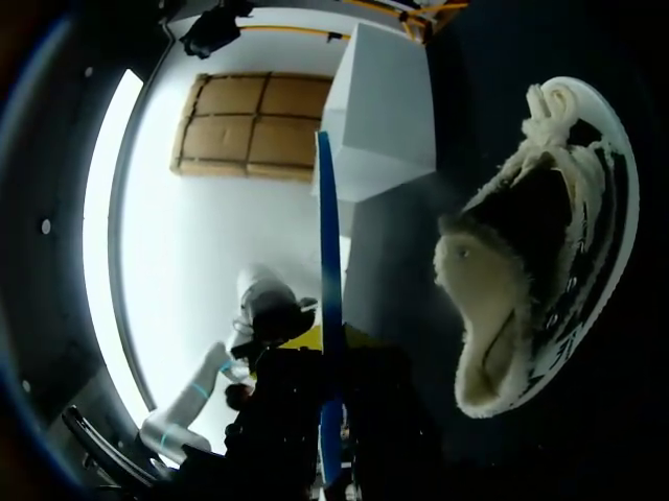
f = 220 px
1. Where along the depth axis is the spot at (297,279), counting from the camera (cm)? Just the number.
150
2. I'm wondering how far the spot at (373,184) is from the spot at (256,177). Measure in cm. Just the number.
115
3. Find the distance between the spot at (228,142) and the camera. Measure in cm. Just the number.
120
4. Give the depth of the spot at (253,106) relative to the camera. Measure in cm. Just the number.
119
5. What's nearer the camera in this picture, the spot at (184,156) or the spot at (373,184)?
spot at (373,184)
